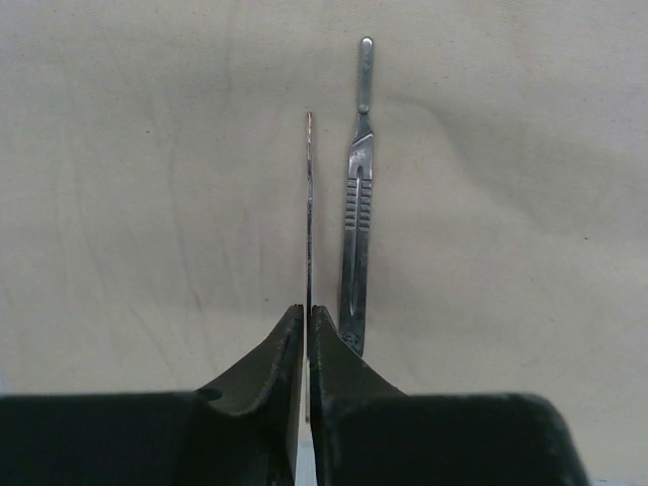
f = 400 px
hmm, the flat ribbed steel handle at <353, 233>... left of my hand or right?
right

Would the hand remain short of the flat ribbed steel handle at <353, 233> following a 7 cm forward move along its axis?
no

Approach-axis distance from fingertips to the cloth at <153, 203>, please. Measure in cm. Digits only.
3.6

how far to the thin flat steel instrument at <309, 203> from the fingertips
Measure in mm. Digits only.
41

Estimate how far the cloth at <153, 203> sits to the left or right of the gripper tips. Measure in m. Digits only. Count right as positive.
-0.061

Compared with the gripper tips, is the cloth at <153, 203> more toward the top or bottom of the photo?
top

